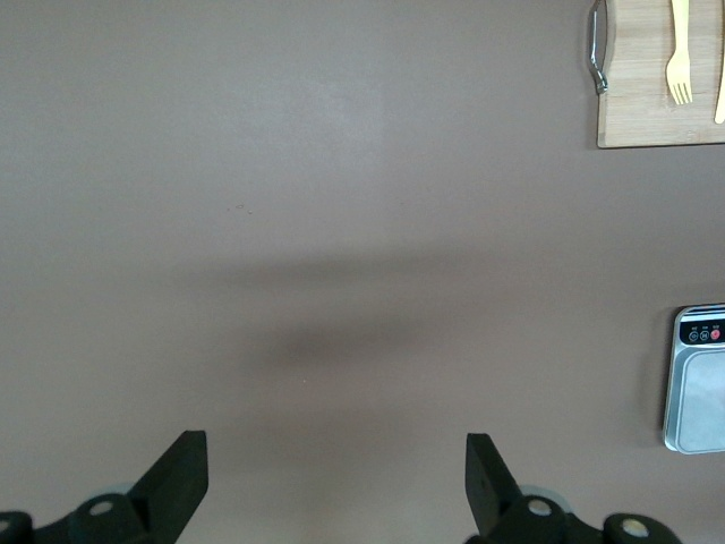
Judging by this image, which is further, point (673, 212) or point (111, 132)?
point (673, 212)

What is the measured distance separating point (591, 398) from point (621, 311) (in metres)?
0.124

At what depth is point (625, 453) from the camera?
0.606 meters

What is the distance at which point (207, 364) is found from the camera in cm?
53.2

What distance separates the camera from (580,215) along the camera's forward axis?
0.526 meters

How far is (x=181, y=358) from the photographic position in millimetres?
528

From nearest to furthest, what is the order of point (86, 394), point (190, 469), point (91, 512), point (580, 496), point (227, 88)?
point (91, 512) → point (190, 469) → point (227, 88) → point (86, 394) → point (580, 496)

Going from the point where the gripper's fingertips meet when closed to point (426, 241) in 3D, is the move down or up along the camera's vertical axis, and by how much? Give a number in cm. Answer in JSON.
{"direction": "up", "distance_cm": 10.3}

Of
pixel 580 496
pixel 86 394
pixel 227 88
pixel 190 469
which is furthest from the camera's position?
pixel 580 496

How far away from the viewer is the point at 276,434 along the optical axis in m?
0.560

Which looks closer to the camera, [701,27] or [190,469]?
[190,469]

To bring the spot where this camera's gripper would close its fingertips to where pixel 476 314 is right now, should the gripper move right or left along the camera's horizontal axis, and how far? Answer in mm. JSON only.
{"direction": "right", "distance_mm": 147}

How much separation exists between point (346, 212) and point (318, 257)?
0.201 feet

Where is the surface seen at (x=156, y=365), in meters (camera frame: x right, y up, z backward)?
(-0.252, -0.107, -0.527)

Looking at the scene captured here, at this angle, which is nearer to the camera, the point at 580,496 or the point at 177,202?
the point at 177,202

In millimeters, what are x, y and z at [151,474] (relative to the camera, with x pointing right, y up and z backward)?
(-59, -54, -120)

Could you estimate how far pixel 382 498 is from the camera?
593 millimetres

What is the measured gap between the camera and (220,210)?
493 millimetres

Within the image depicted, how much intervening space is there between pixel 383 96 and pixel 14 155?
40.0 centimetres

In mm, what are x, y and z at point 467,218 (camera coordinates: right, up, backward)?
(119, 69, -516)

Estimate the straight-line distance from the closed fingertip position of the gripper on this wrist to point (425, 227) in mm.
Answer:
379

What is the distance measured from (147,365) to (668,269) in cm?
65.7

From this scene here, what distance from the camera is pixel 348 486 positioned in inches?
23.03

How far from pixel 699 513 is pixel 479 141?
0.632 metres

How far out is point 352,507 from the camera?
59.2 centimetres

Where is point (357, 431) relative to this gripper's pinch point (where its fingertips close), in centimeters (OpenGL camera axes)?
(-0.1, -13.7, -40.3)

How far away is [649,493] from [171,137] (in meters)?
0.786
